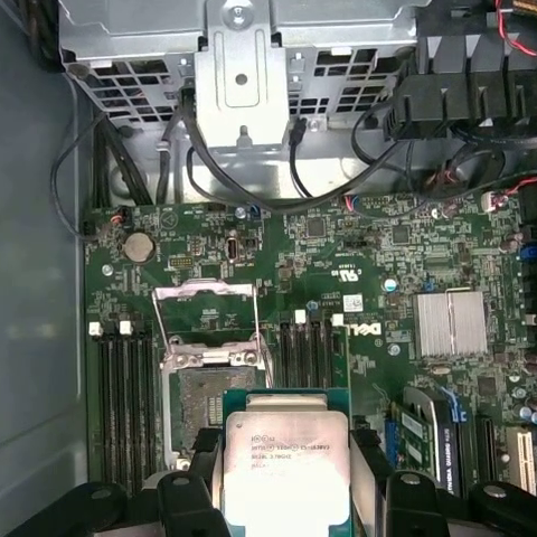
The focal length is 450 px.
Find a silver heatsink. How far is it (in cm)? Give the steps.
Position in the image: (450, 321)
Endpoints: (416, 326), (484, 321)
Apparent size = √((484 − 416)² + (326 − 321)²) = 68 px
Physical size ≈ 4.5 cm
Depth = focal length × physical size ÷ apparent size = 450 × 4.5 ÷ 68 = 29.8 cm
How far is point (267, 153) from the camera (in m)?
0.325
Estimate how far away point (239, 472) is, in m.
0.151
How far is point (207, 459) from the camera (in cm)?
13.0
